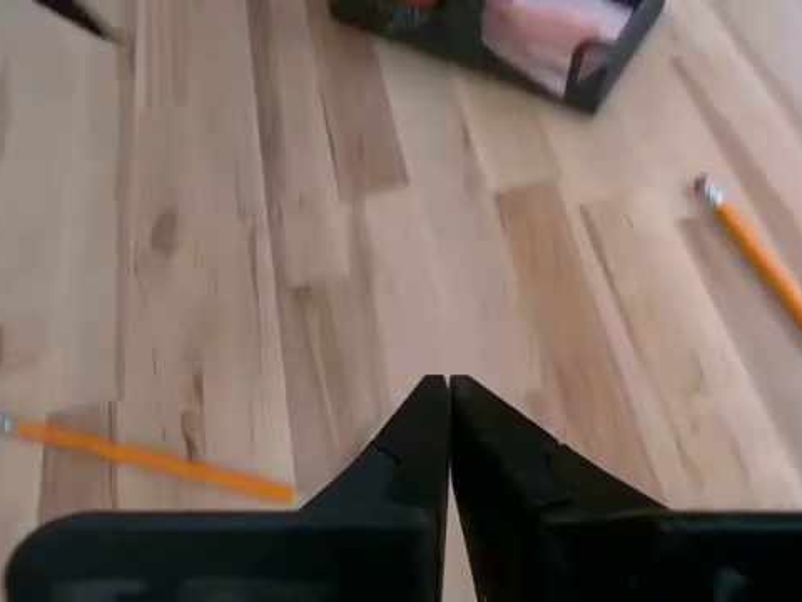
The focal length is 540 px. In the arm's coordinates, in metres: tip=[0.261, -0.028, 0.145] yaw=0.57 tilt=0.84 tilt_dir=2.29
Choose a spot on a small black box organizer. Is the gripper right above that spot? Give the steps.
Small black box organizer: pixel (502, 35)
Going straight down, the gripper lands at: (482, 496)
Offset right in the image ≈ 0.029 m
Offset up in the image ≈ 0.266 m
Image right, in the arm's axes = (cos(yaw), sin(yaw)) = (cos(0.57), sin(0.57)) = (0.842, 0.540)
Image up, in the arm's axes = (-sin(yaw), cos(yaw)) = (-0.540, 0.842)
Move = offset right · image right + offset up · image up = 0.029 · (0.842, 0.540) + 0.266 · (-0.540, 0.842) = (-0.119, 0.240) m
Goal = tip + move = (0.261, -0.028) + (-0.119, 0.240) = (0.142, 0.212) m
Distance to move = √((-0.119)² + 0.240²) = 0.268 m
Lined up (within 0.02 m)? 0.268 ≥ 0.02, so no
